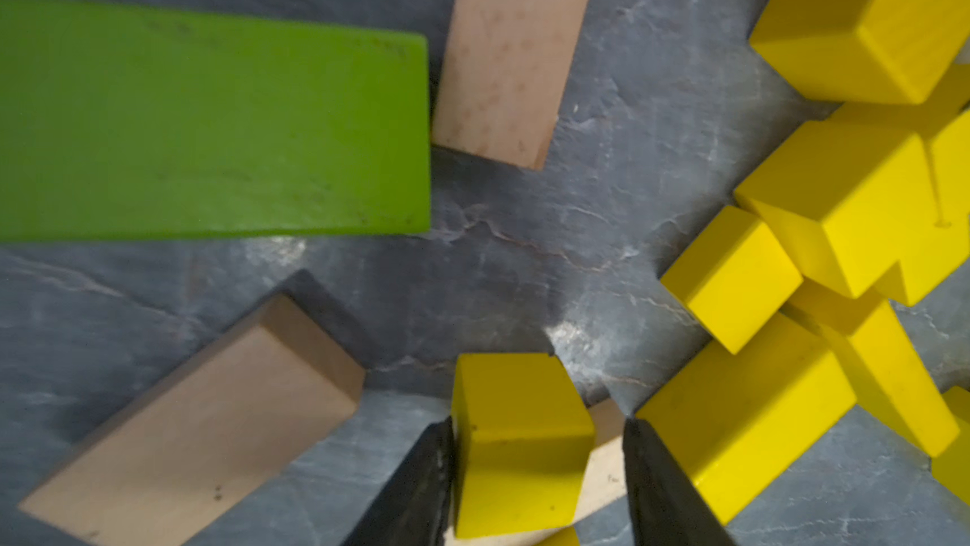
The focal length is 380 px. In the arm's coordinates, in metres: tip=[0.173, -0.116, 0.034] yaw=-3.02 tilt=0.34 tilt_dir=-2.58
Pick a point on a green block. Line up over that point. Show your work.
Green block: at (164, 123)
Where the gripper would land: (530, 444)
Error right in the image ≈ -0.053 m
Error up in the image ≈ 0.074 m
Image right, in the arm's axes = (cos(yaw), sin(yaw)) = (cos(-3.02), sin(-3.02)) = (-0.993, -0.121)
Image up, in the arm's axes = (-sin(yaw), cos(yaw)) = (0.121, -0.993)
Move = error right × image right + error up × image up = -0.053 × (-0.993, -0.121) + 0.074 × (0.121, -0.993) = (0.062, -0.067) m
Goal = tip + move = (0.173, -0.116) + (0.062, -0.067) = (0.235, -0.183) m
Length of the move = √(0.062² + (-0.067)²) = 0.091 m
Lined up before moving (within 0.02 m)? 0.091 ≥ 0.02, so no
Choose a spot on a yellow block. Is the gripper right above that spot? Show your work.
Yellow block: at (742, 411)
Where the gripper would land: (530, 444)
Error right in the image ≈ 0.064 m
Error up in the image ≈ -0.006 m, ignoring height (the point only appears above the landing spot because of the viewpoint)
Image right, in the arm's axes = (cos(yaw), sin(yaw)) = (cos(-3.02), sin(-3.02)) = (-0.993, -0.121)
Image up, in the arm's axes = (-sin(yaw), cos(yaw)) = (0.121, -0.993)
Move = error right × image right + error up × image up = 0.064 × (-0.993, -0.121) + (-0.006) × (0.121, -0.993) = (-0.064, -0.002) m
Goal = tip + move = (0.173, -0.116) + (-0.064, -0.002) = (0.109, -0.118) m
Length of the move = √((-0.064)² + (-0.002)²) = 0.064 m
Lined up (within 0.02 m)? 0.064 ≥ 0.02, so no
